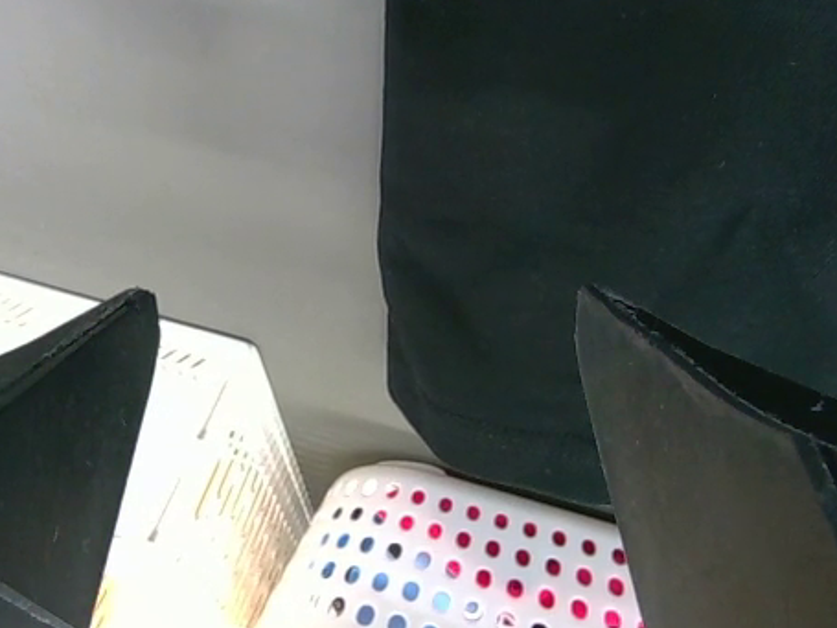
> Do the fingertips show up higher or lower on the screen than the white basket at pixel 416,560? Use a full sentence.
The fingertips are higher in the shot.
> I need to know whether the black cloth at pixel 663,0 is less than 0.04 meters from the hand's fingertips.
no
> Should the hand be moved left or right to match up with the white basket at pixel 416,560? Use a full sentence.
To bring the tool in line with the white basket at pixel 416,560, nudge it right.
